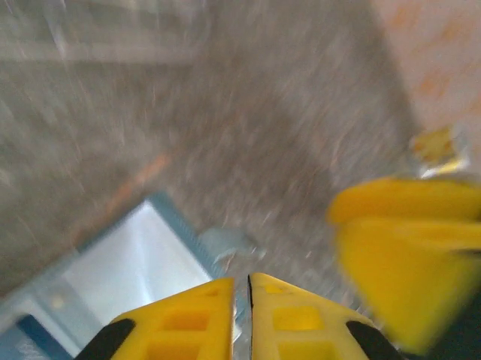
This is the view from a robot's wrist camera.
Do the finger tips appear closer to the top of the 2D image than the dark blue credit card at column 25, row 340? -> Yep.
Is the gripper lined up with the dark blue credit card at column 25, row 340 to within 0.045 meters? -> Nope.
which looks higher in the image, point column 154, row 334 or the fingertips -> The fingertips.
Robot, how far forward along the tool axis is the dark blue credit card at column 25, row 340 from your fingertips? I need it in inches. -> About 0.6 inches.
